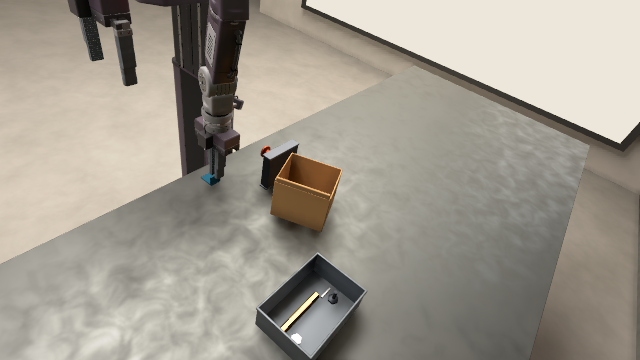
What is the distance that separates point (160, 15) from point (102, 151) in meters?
2.458

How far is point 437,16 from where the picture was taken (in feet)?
10.617

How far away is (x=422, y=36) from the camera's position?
3.395 meters

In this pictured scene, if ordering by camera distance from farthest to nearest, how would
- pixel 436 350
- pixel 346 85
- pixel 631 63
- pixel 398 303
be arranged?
pixel 346 85 > pixel 631 63 > pixel 398 303 > pixel 436 350

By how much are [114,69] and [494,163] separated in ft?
9.564

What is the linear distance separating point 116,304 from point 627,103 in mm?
3467

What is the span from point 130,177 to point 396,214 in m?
1.658

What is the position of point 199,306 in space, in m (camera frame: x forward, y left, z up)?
(0.692, 0.236, -0.247)

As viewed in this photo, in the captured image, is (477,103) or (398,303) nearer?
(398,303)

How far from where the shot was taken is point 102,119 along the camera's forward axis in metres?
2.365

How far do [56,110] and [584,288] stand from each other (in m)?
3.463

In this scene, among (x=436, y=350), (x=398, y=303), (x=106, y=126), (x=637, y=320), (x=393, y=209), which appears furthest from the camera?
(x=106, y=126)

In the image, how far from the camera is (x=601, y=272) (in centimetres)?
217.1

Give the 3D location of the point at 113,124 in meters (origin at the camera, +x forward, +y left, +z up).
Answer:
(2.348, 1.370, 0.368)

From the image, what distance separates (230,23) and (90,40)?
301 millimetres

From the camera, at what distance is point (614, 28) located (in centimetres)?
254.2

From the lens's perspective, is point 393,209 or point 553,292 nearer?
point 393,209

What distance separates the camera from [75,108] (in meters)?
2.398

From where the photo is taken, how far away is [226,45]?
0.660m

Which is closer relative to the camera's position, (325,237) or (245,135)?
(325,237)

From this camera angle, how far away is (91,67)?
2.828 m

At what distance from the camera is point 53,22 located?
10.801ft

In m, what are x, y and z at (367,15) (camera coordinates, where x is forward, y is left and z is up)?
(3.645, -0.489, 1.695)
